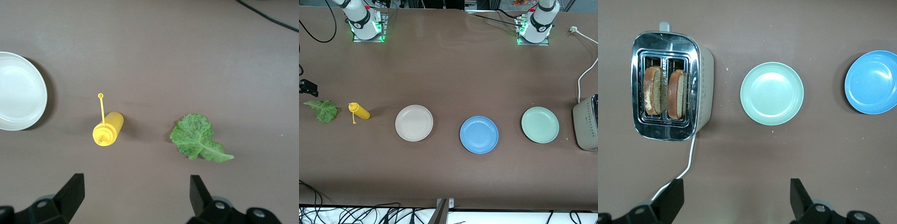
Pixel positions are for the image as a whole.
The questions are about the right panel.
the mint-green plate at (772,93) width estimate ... 20.0 cm
